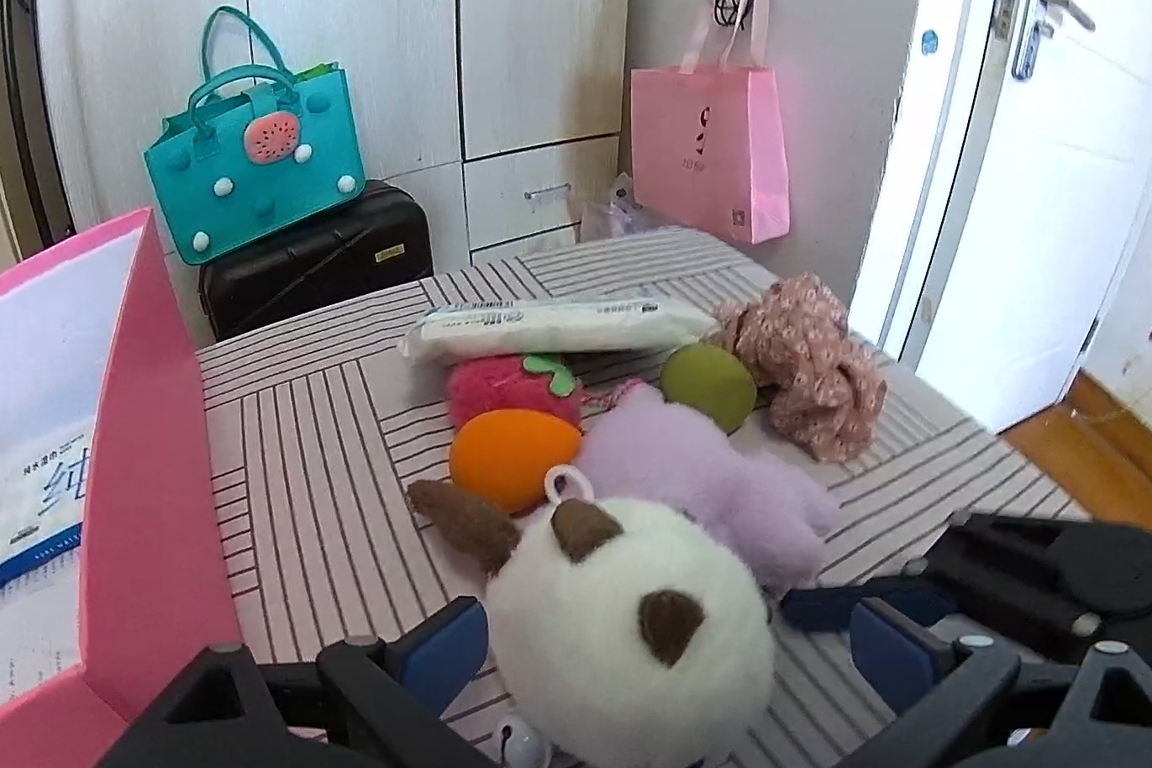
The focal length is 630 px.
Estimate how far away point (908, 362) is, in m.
0.952
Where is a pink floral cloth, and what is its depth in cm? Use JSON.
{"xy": [807, 362], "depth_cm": 26.0}
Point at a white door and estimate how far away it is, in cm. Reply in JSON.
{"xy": [1020, 151], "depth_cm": 73.0}
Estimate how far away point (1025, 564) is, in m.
0.168
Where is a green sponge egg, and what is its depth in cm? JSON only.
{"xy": [709, 385], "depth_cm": 26.3}
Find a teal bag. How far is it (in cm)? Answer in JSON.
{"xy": [256, 160], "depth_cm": 59.6}
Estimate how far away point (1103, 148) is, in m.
0.825
